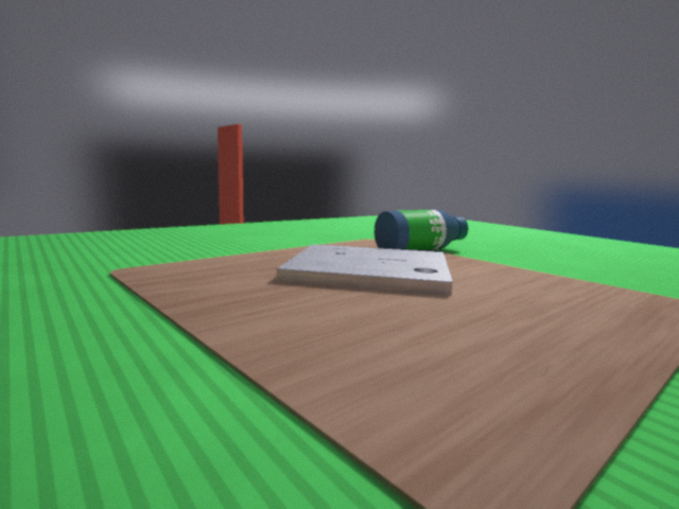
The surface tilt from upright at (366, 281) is 1 deg.
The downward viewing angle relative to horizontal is 11 deg.
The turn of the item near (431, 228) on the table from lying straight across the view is 30 deg.
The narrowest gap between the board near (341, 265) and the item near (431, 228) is 0.016 metres.
